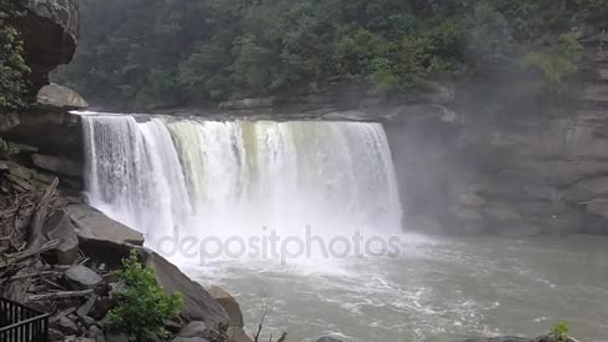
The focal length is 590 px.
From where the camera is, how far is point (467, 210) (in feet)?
60.5

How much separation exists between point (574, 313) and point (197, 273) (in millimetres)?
7116

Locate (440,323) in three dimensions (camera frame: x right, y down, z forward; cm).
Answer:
(226, 255, 989)

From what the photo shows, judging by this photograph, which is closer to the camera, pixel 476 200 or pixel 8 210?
pixel 8 210

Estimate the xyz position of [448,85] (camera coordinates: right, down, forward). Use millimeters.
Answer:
(4734, -2803, 19428)

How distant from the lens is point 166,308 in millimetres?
5666

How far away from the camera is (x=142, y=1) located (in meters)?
32.8

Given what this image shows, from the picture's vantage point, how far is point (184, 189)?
569 inches

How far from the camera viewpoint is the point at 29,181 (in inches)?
397

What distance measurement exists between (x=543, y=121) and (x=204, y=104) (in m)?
16.4

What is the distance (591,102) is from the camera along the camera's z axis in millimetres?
18503

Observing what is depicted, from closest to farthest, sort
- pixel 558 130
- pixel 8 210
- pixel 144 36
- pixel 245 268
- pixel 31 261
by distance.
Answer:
pixel 31 261 < pixel 8 210 < pixel 245 268 < pixel 558 130 < pixel 144 36

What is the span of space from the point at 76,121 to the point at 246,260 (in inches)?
190

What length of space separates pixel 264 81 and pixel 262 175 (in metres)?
9.87

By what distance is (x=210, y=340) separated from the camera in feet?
19.4

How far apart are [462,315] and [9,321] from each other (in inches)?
314

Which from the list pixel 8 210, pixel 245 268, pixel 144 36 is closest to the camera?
pixel 8 210

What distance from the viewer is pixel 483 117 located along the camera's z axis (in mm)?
19168

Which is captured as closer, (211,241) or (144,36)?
(211,241)

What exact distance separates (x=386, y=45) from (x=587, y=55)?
266 inches

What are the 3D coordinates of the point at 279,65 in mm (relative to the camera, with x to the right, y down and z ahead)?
(-1079, -4530, 25136)

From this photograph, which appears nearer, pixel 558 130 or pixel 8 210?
pixel 8 210

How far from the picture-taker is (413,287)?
39.0 feet
